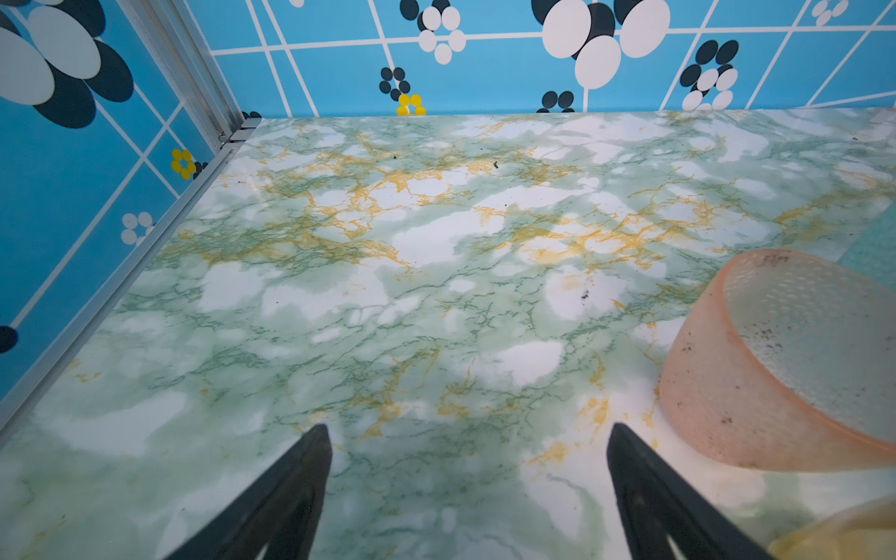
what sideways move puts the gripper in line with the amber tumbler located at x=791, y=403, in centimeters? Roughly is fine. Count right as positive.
+10
